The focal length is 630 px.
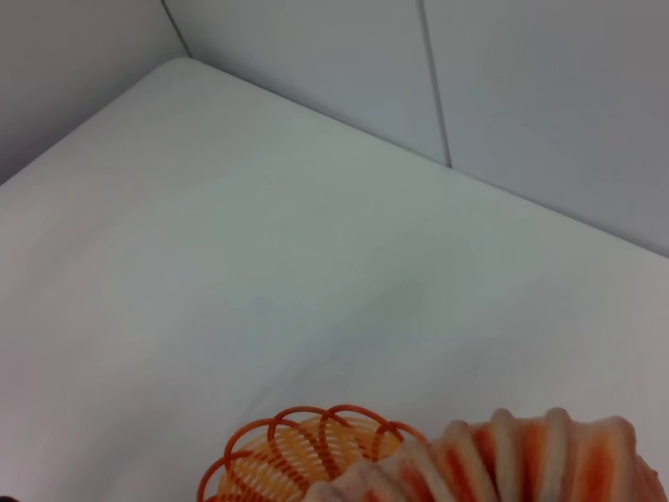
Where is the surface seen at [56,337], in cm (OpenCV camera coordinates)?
(-21.4, 6.4, 48.2)

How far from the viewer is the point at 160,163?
589 millimetres

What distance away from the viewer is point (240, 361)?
42.1 centimetres

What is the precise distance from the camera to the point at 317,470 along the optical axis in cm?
34.1

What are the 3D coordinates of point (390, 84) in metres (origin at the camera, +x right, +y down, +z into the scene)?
(0.036, -0.123, 0.464)

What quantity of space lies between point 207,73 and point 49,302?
0.293 meters

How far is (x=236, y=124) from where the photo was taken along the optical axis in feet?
1.952

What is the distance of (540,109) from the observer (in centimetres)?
37.2

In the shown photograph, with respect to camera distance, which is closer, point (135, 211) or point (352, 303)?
point (352, 303)

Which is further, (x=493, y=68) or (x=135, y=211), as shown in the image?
(x=135, y=211)

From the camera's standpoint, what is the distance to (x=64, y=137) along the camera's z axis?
0.668 m

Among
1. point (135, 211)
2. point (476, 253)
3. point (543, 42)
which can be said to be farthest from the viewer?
point (135, 211)

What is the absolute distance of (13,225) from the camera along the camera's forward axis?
0.590 metres

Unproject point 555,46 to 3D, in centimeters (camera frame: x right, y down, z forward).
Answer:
(11.1, -10.7, 33.2)

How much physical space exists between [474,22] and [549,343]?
189 mm

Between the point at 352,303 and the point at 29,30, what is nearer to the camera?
the point at 352,303

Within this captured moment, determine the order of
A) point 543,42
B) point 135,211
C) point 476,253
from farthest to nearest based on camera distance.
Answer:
point 135,211 → point 476,253 → point 543,42

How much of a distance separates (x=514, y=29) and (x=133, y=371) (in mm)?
326

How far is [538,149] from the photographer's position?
0.398 metres

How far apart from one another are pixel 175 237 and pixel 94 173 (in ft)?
0.488

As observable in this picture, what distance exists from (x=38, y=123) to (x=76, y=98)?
4.6 centimetres

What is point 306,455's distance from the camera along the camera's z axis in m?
0.339

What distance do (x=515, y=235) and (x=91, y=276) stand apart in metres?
0.332
